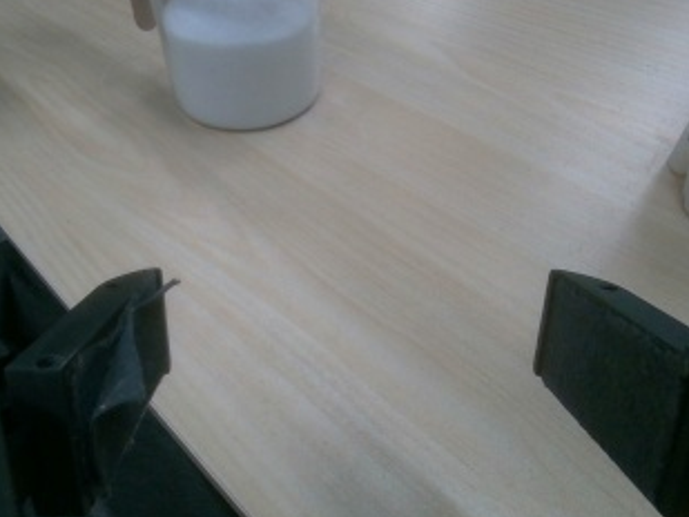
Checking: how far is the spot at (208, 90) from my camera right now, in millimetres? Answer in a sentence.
The spot at (208, 90) appears at a camera distance of 225 mm.

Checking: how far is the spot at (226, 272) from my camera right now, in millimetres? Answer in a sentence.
The spot at (226, 272) appears at a camera distance of 178 mm.

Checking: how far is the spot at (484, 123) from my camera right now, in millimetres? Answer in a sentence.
The spot at (484, 123) appears at a camera distance of 252 mm.

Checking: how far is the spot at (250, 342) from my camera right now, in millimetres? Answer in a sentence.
The spot at (250, 342) appears at a camera distance of 159 mm.

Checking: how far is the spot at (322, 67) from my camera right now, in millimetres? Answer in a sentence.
The spot at (322, 67) appears at a camera distance of 284 mm.

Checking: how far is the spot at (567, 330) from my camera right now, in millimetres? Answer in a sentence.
The spot at (567, 330) appears at a camera distance of 93 mm.

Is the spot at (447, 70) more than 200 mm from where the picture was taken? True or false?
true

